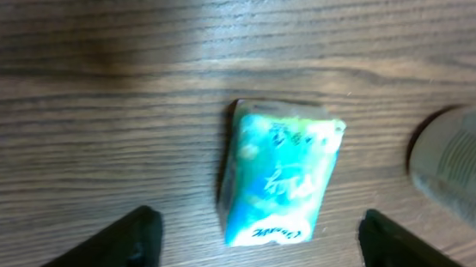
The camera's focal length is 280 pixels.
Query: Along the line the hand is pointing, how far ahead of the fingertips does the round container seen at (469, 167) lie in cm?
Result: 5.3
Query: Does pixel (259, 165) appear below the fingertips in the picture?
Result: no
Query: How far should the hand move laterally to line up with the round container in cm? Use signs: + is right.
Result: 11.6
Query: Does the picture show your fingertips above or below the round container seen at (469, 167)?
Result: below
